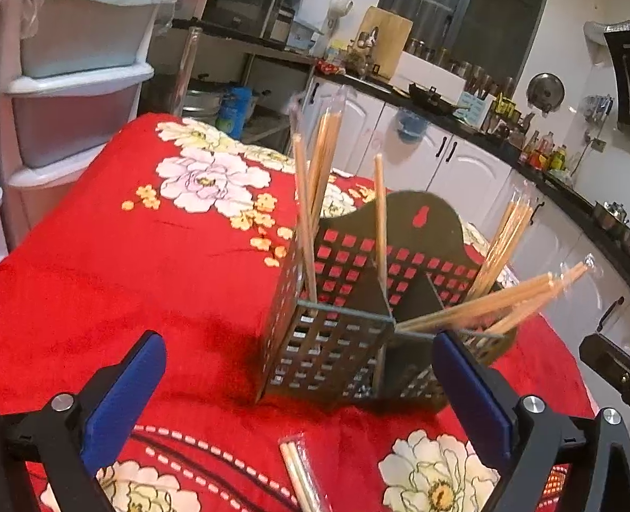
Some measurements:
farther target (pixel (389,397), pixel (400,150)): Pixel (400,150)
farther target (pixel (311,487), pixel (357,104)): Pixel (357,104)
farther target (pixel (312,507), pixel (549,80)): Pixel (549,80)
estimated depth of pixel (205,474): 16.8 cm
